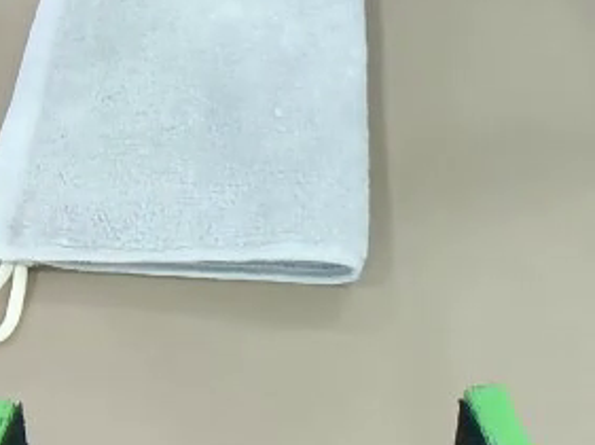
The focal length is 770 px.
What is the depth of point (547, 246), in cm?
33.1
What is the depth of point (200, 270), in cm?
33.1
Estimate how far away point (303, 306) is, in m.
0.322
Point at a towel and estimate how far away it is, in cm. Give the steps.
Pixel: (197, 41)
Edges: (20, 64), (365, 50)
Span in pixels = √((365 - 20)² + (64 - 50)²) = 345 px
Physical span ≈ 17.8 cm
Depth = focal length × physical span / span in pixels = 770 × 17.8 / 345 = 39.7 cm
